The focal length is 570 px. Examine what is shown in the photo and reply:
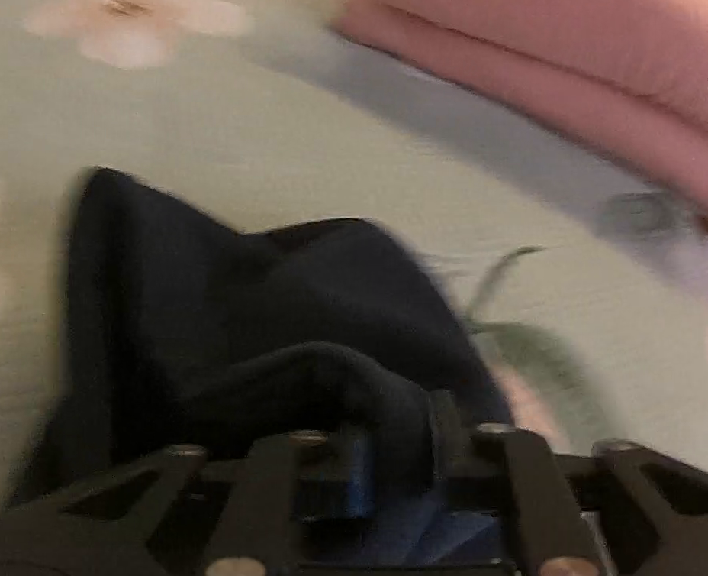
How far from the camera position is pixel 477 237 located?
0.355 meters

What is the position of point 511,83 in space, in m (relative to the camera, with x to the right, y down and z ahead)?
(0.138, -0.182, 0.468)

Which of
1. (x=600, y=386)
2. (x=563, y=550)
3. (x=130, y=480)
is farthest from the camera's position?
(x=600, y=386)

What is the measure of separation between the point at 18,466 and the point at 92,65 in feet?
1.009

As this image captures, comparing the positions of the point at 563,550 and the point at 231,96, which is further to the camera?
the point at 231,96

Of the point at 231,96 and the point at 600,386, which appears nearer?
the point at 600,386

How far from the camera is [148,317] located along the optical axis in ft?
0.563

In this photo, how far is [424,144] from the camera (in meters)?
0.410

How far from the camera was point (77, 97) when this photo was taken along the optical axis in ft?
1.139

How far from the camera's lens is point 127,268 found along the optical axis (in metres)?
0.173

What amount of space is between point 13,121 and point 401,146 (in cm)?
27.5

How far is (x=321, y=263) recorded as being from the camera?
0.713 ft

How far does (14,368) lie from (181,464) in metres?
0.181

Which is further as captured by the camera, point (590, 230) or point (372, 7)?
point (372, 7)

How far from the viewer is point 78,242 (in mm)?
170

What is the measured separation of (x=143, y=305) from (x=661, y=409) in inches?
11.34

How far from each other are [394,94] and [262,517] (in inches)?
16.83

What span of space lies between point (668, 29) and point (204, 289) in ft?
1.374

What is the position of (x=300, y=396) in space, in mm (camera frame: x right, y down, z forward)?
(-15, 29, 152)

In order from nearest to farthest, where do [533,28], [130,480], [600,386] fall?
[130,480] → [600,386] → [533,28]

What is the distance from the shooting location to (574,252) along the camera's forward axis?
37.4 centimetres

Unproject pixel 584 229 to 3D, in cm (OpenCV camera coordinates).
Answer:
(17.0, -4.3, 39.6)

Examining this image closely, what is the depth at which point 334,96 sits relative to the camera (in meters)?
0.424
